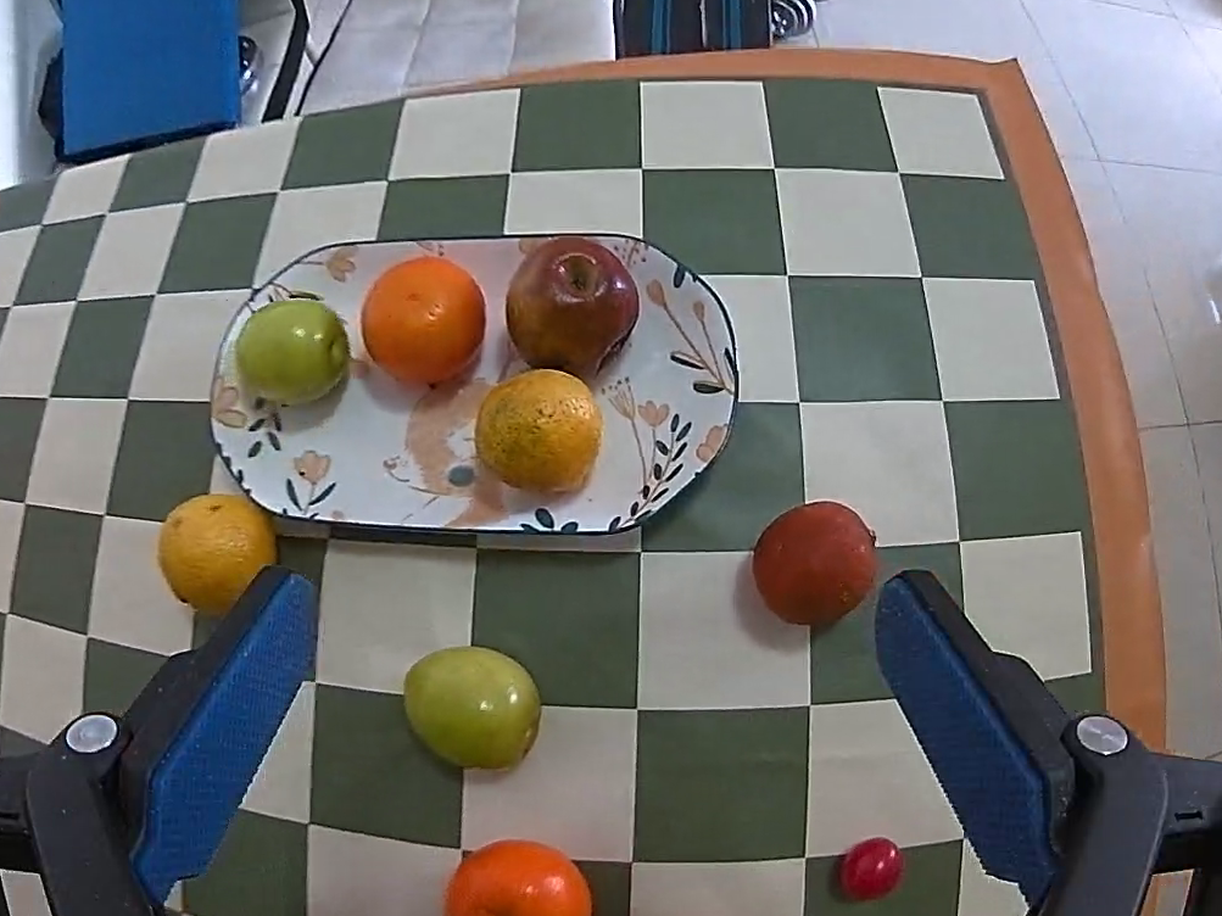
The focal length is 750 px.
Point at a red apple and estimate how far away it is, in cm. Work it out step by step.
Location: (574, 296)
Endpoints: (514, 273), (625, 340)
Span in the image = √((625 − 514)² + (340 − 273)²) = 130 px
Actual span ≈ 6.1 cm
Depth = focal length × actual span ÷ span in the image = 750 × 6.1 ÷ 130 = 35.2 cm
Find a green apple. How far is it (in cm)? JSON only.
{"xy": [473, 698], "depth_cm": 28.8}
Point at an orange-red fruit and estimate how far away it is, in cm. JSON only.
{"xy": [818, 554], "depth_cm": 29.7}
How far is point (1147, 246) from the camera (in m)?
1.202
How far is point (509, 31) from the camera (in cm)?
93.9
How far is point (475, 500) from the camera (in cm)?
35.6
